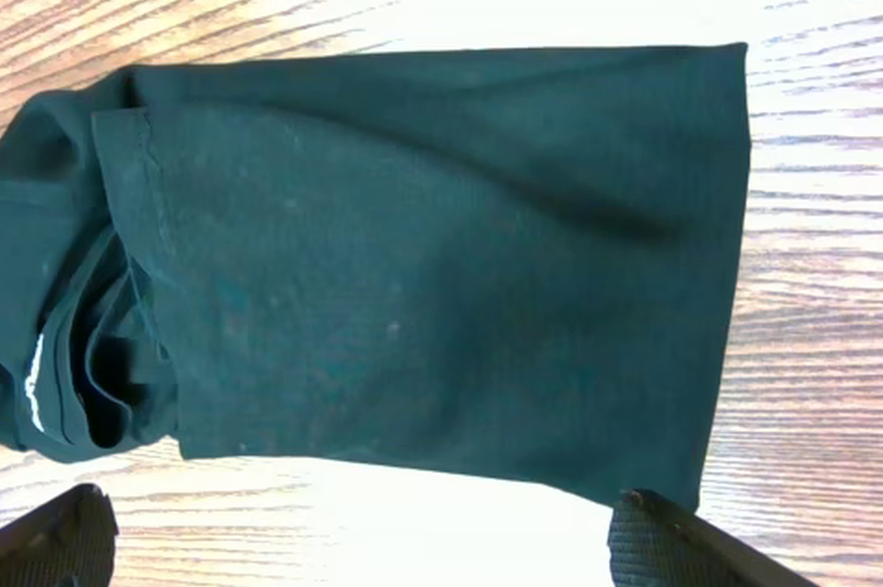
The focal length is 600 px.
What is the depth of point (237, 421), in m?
0.26
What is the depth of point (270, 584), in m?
0.33
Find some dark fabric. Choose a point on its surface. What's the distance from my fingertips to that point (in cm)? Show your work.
Where the fingertips would meet: at (359, 520), depth ≈ 9.5 cm
Dark fabric: at (359, 257), depth ≈ 22.8 cm
Forward = object depth − fingertip depth = 22.8 − 9.5 = 13.3 cm
Right of the fingertips ≈ 0.0 cm
Down from the fingertips ≈ -5.1 cm
Distance = √(forward² + right² + down²) = √(13.3² + 0.0² + (-5.1)²) = 14.2 cm
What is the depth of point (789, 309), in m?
0.21
